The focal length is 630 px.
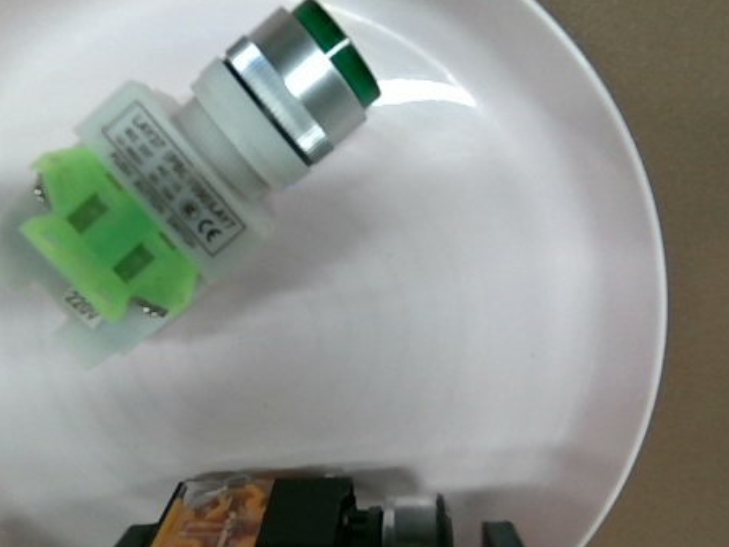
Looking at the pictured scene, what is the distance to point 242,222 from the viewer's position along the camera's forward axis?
0.378ft

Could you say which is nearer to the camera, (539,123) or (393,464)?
(539,123)

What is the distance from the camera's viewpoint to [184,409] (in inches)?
5.89

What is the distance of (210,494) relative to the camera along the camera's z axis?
14.7cm

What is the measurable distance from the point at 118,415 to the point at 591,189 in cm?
12.2

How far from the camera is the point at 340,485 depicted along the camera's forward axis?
148mm

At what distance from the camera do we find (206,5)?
0.422 ft

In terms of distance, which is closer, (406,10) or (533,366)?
(406,10)

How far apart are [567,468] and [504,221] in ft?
0.21

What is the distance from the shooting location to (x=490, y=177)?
0.14m

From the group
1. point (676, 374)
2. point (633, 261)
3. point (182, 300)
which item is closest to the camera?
point (182, 300)

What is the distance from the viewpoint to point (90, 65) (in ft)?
0.43

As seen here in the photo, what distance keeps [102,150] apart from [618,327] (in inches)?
4.51

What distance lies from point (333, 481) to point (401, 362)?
0.03 meters

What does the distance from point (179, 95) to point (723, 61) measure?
0.12 meters

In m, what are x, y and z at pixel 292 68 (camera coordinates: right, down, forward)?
(-0.013, -0.037, 0.116)

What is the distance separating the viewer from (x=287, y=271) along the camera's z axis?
0.14 m

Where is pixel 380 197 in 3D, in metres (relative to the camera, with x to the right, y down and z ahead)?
(0.004, -0.017, 0.142)

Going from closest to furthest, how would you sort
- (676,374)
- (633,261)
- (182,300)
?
(182,300) < (633,261) < (676,374)

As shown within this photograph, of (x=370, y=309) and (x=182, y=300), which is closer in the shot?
(x=182, y=300)

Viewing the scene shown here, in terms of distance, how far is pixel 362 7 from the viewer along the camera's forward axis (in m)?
0.13

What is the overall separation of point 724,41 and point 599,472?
4.08 inches

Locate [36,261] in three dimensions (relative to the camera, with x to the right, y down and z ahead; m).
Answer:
(-0.064, -0.002, 0.120)
